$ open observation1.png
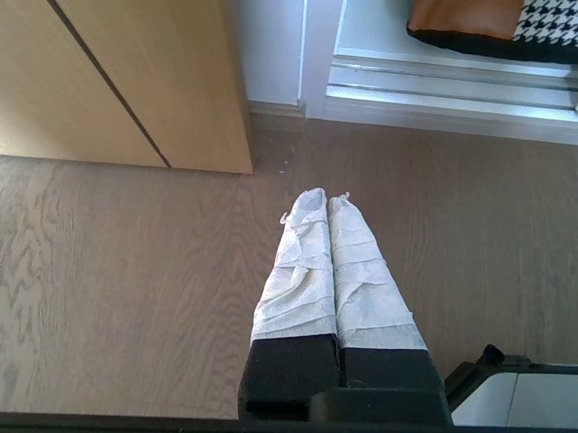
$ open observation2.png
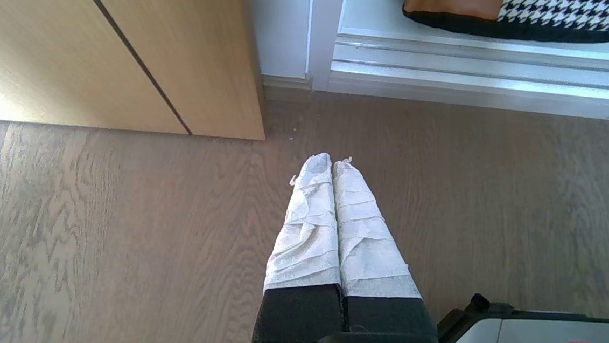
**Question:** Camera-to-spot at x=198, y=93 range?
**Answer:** 563 millimetres.

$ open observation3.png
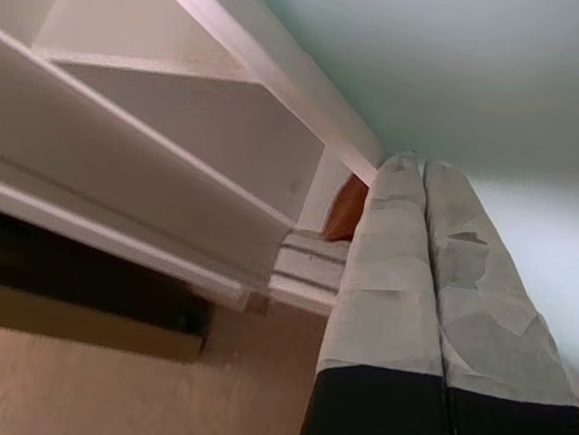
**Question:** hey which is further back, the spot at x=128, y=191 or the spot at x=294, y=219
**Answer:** The spot at x=294, y=219.

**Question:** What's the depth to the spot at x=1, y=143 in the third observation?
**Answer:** 535 millimetres.

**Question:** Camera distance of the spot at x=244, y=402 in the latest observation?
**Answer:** 910 millimetres.

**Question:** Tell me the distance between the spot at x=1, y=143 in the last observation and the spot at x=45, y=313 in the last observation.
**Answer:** 269 millimetres.

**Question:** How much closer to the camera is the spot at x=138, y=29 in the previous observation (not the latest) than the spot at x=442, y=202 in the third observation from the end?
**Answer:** 336 millimetres.

